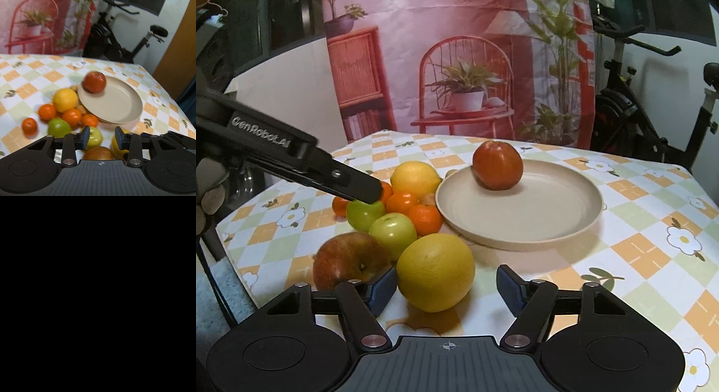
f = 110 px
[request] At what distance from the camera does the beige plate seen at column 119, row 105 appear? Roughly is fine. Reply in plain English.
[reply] The distance from the camera to the beige plate seen at column 119, row 105 is 32 cm.
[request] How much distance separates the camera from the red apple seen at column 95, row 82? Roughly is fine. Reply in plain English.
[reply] The depth at the red apple seen at column 95, row 82 is 30 cm.
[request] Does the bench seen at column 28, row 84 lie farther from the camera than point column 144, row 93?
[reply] Nope
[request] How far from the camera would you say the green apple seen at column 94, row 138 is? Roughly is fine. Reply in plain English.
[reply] Relative to the camera, the green apple seen at column 94, row 138 sits at a depth of 18 cm.
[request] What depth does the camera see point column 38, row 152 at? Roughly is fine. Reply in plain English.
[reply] In this image, the depth of point column 38, row 152 is roughly 6 cm.
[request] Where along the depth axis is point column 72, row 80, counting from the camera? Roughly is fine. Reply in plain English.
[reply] From the lens, point column 72, row 80 is about 36 cm away.
